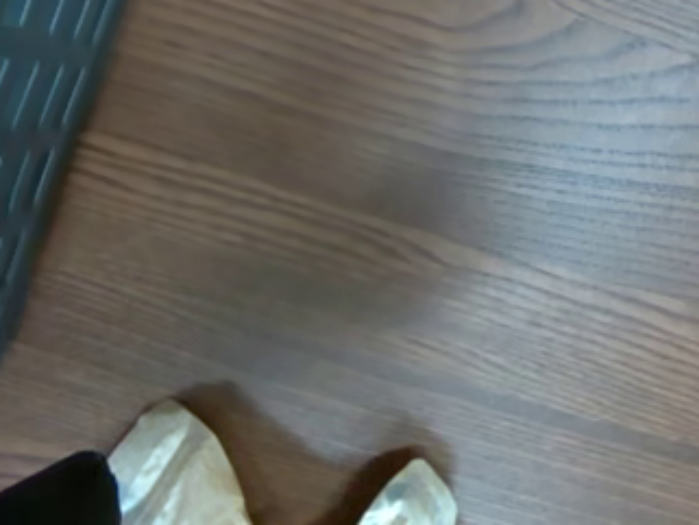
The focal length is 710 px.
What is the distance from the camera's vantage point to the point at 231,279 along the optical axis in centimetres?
37.1

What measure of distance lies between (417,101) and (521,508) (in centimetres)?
22.1

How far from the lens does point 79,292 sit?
0.383m

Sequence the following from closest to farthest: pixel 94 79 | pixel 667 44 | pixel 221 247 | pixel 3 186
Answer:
pixel 3 186 < pixel 667 44 < pixel 94 79 < pixel 221 247

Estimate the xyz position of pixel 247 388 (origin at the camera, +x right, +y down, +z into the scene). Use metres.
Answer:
(-0.050, 0.064, 0.380)

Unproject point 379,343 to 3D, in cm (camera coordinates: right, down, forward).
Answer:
(1.7, 4.1, 36.7)

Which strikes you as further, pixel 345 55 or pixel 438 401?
pixel 438 401

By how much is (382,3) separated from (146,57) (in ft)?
0.378

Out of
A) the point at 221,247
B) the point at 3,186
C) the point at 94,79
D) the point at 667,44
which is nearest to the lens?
the point at 3,186

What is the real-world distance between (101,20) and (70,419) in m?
0.202

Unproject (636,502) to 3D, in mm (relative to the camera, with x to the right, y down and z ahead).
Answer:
(154, 130, 363)

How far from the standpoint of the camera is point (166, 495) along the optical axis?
353mm

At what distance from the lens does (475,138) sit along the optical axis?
343 millimetres

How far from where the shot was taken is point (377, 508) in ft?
1.118

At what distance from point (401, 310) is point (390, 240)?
0.036 m

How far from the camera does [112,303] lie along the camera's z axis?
1.251 feet

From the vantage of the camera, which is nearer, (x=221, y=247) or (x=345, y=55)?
(x=345, y=55)

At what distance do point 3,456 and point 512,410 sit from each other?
10.38 inches

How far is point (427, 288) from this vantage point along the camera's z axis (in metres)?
0.359

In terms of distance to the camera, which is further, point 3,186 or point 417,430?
point 417,430

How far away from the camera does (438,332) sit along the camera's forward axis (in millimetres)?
362

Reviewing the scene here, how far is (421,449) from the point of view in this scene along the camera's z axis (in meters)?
0.374

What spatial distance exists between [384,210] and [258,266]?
0.069 metres
